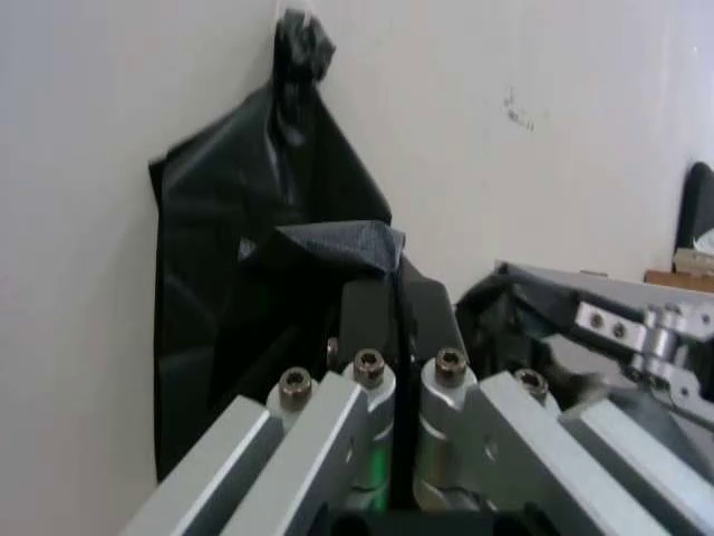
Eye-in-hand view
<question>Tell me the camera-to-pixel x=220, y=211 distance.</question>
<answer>15.4 in</answer>
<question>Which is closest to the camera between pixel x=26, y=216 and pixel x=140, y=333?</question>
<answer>pixel x=26, y=216</answer>
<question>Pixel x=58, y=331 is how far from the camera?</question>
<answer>13.4 in</answer>
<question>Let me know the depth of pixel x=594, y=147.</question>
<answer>41.3 in</answer>
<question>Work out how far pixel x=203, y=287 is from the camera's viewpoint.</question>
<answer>15.2 in</answer>
